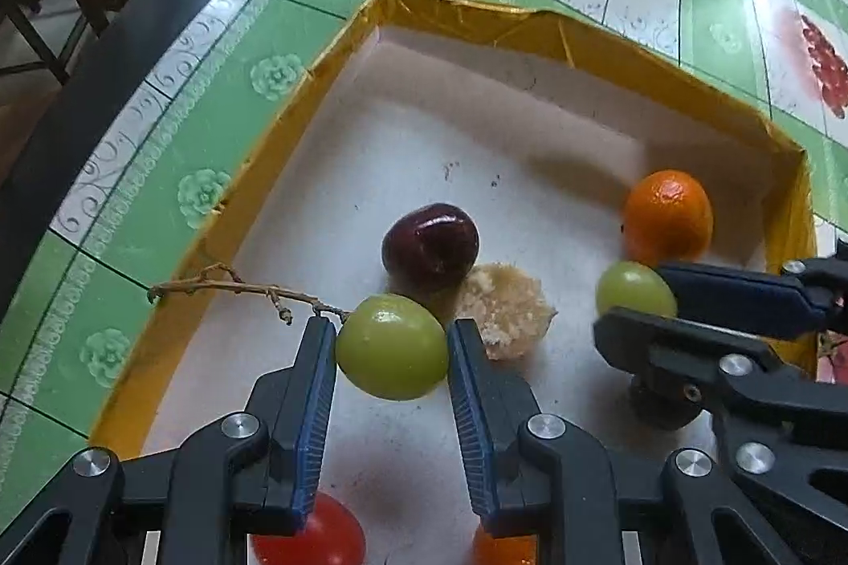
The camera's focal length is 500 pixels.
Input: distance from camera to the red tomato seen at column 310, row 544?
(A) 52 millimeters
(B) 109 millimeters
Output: B
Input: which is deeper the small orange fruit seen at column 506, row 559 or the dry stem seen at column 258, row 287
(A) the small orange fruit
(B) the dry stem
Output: B
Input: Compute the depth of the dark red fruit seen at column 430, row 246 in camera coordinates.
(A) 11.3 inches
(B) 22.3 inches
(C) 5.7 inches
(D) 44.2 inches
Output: C
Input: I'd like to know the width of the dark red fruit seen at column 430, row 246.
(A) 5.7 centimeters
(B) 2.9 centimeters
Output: B
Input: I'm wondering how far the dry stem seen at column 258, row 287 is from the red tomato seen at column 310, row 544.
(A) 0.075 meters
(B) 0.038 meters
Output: A
